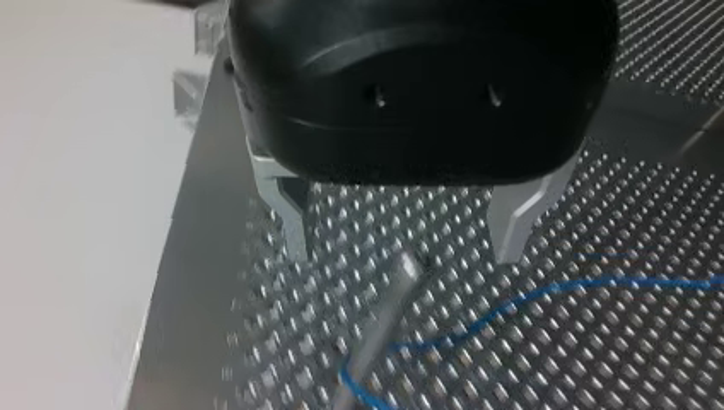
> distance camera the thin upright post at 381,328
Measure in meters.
0.201 m
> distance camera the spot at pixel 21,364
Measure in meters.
0.274 m
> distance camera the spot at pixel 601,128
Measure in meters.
0.518 m
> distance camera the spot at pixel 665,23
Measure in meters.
0.699 m
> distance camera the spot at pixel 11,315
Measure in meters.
0.289 m
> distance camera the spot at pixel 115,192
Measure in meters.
0.359 m
